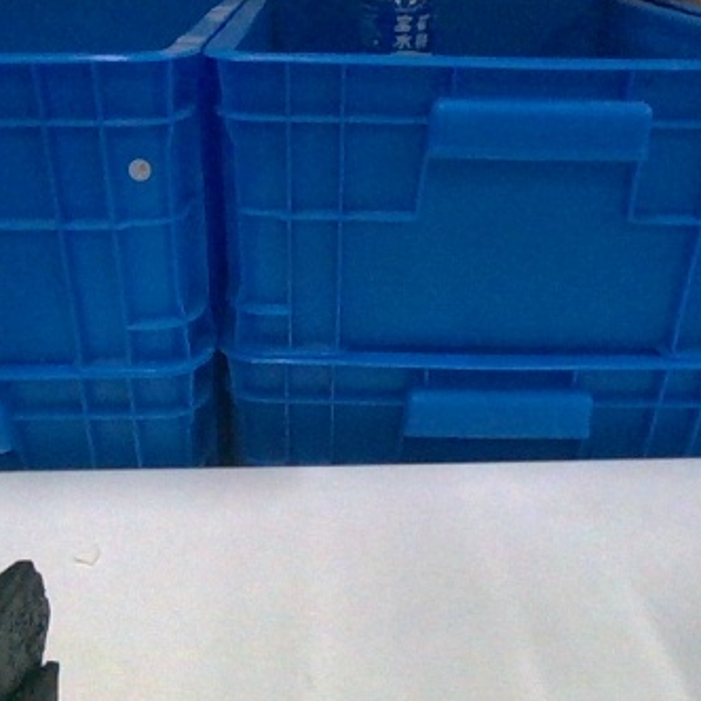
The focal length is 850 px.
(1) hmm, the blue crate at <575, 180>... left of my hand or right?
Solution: Should be right.
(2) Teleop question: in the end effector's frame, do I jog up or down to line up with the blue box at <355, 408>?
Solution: To aim directly at the blue box at <355, 408>, the end effector must shift, in its own frame, down.
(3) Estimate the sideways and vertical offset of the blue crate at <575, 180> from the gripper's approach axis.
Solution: Go 12 centimetres to the right and 5 centimetres down.
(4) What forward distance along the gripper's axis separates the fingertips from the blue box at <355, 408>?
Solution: It's 35 centimetres.
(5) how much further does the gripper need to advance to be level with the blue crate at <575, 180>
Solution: 35 centimetres.
